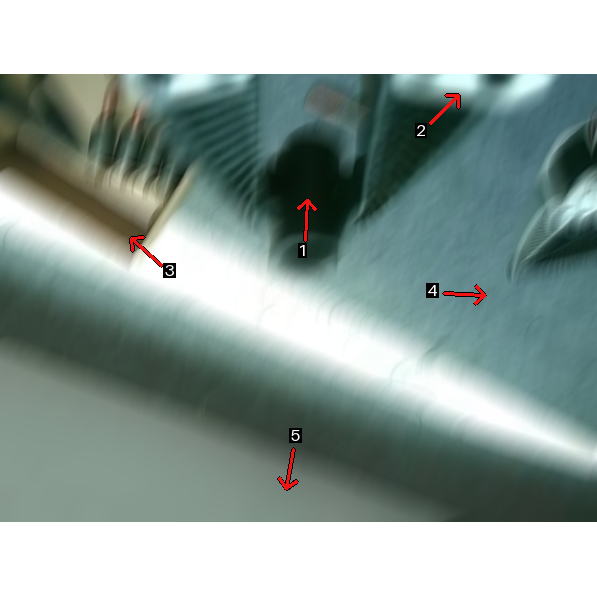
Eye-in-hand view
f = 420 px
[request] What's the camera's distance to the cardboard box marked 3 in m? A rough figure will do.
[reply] The depth is 0.38 m.
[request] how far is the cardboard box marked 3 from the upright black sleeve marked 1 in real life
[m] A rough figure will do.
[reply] 0.31 m or so.
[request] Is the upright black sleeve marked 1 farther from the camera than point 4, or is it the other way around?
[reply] Point 4, I'd say.
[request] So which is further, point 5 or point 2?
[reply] Probably point 5.
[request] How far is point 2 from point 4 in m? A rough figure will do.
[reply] That's roughly 0.38 m.
